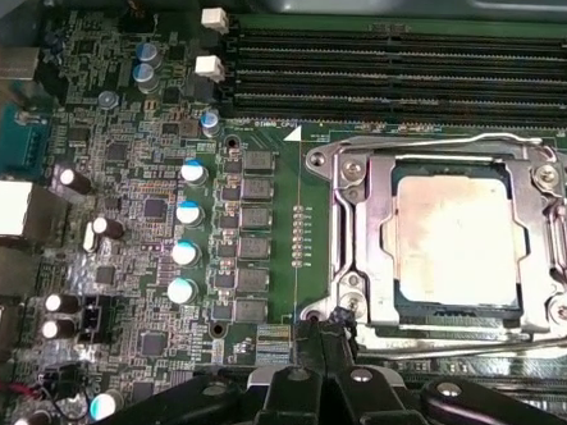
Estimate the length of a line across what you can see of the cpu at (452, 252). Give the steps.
Actual span ≈ 4.4 cm
Edges: (451, 305), (454, 176)
Apparent span = √((454 - 451)² + (305 - 176)²) = 129 px
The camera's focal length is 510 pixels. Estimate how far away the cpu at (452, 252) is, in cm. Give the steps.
Depth = focal length × actual span / apparent span = 510 × 4.4 / 129 = 17.4 cm
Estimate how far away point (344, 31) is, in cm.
20.3
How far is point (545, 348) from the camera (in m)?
0.168
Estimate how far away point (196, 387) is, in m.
0.105
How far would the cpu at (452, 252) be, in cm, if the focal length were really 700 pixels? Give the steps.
Depth = focal length × actual span / apparent span = 700 × 4.4 / 129 = 23.9 cm
